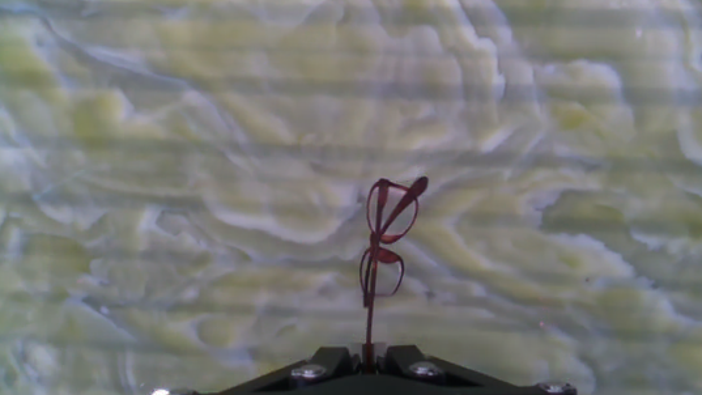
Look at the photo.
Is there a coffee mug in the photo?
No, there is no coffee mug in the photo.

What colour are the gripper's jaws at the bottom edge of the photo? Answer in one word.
Black

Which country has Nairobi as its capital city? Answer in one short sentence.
Nairobi is the capital of Kenya.

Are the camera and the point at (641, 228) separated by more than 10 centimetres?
yes

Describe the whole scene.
A pair of dark red glasses is seen near the middle of the photo, with one part reaching down to a black gripper at the bottom edge. Behind them is a marbled surface in yellow-green, grey and white, crossed by faint dark horizontal bands.

